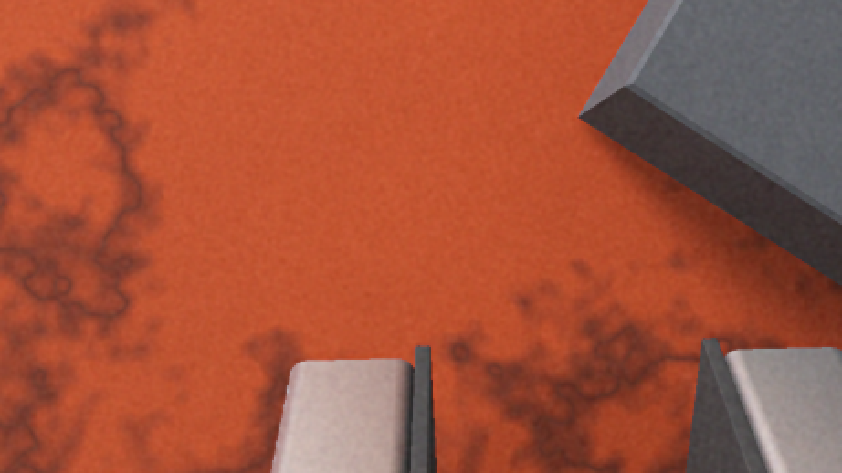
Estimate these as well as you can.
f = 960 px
- Up or down, and how much, to bring the fingers in line with the block in the wrist camera picture?
a: 1.1 in down b: 1.1 in up
- b: 1.1 in up
- How far should the end effector advance along its axis to be level with the block?
- 0.7 in
- Could you work out how far sideways the hand has to go to line up with the block?
a: 1.1 in to the right b: 1.1 in to the left
- a: 1.1 in to the right
- I need to line up with the spot at 302,220. How far sideways?
a: 1.1 in to the right b: 1.1 in to the left
- b: 1.1 in to the left
- vertical offset, wrist-cam image, gripper line to the spot at 302,220
- 0.3 in up
- fingertips to the spot at 302,220, forward component along the gripper's pointing direction only?
- 1.0 in
